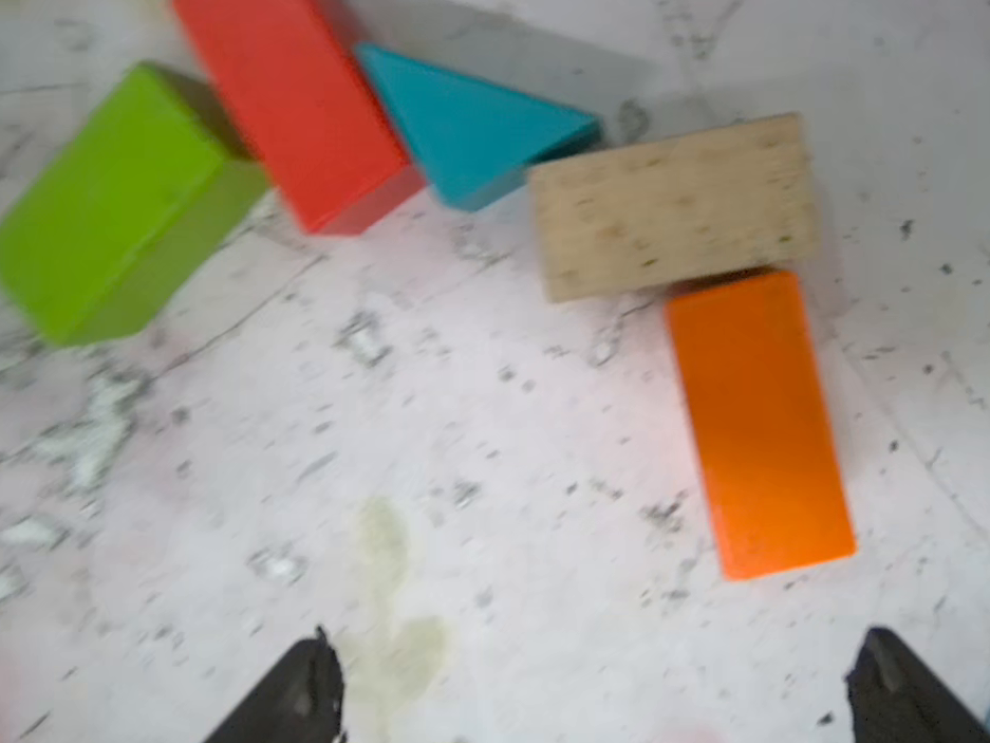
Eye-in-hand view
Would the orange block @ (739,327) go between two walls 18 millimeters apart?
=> no
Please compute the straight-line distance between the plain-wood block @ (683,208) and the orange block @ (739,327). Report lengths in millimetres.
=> around 27 millimeters
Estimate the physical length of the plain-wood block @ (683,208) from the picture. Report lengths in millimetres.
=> around 59 millimeters
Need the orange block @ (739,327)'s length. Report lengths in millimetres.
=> around 60 millimeters
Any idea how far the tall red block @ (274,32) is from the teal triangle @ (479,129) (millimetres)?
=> around 50 millimeters
